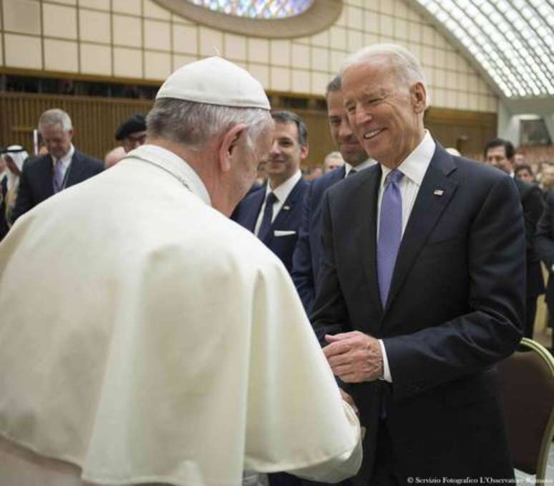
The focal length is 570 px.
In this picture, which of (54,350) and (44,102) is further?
(44,102)

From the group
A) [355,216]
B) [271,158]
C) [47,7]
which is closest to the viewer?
[355,216]

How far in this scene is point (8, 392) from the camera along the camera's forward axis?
3.86 feet

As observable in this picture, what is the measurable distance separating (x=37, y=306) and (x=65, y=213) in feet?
0.69

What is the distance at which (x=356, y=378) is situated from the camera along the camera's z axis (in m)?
1.61

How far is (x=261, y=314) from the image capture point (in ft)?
3.64

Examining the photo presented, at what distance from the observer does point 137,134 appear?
373cm

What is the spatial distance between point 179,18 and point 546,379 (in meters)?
16.4

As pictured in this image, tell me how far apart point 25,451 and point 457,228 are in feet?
4.09

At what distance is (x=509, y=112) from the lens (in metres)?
26.6

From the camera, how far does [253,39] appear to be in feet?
58.9

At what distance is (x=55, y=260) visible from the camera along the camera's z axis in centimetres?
117

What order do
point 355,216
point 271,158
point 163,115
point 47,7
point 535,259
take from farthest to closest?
point 47,7, point 535,259, point 271,158, point 355,216, point 163,115

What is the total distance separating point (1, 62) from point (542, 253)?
42.8 ft

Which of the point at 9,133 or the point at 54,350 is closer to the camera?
the point at 54,350

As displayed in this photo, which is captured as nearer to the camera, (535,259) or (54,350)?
(54,350)

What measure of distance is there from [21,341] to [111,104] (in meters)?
15.4

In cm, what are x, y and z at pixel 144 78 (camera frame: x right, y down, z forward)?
(-369, -460, 1586)

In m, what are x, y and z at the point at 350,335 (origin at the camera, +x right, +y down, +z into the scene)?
(0.21, 0.27, 1.63)

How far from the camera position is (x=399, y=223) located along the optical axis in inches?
69.4

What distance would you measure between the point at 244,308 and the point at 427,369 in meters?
0.76

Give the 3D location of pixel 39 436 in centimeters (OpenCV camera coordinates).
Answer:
(-47, 38, 112)

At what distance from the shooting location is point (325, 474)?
4.00ft
